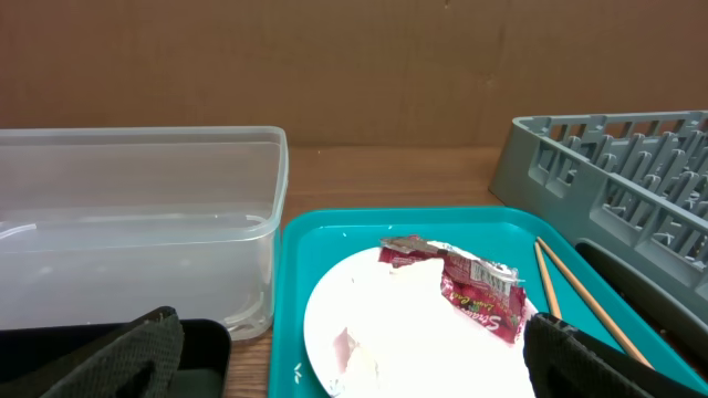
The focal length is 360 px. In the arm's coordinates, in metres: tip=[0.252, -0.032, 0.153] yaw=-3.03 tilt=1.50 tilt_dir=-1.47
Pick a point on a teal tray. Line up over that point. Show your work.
Teal tray: at (495, 232)
Going straight down, the gripper lands: below the image
Gap right in the image ~ 0.173 m
Gap up in the image ~ 0.273 m
Image right, in the arm's axes = (cos(yaw), sin(yaw)) = (cos(-3.03), sin(-3.03)) = (-0.994, -0.111)
Image up, in the arm's axes = (-sin(yaw), cos(yaw)) = (0.111, -0.994)
Move = gap right * image right + gap up * image up = 0.173 * (-0.994, -0.111) + 0.273 * (0.111, -0.994) = (-0.142, -0.291) m
Goal = tip + move = (0.252, -0.032) + (-0.142, -0.291) = (0.110, -0.323) m
Distance to move = sqrt((-0.142)**2 + (-0.291)**2) = 0.324 m
Lined up before moving (within 0.02 m)? 0.324 >= 0.02, so no
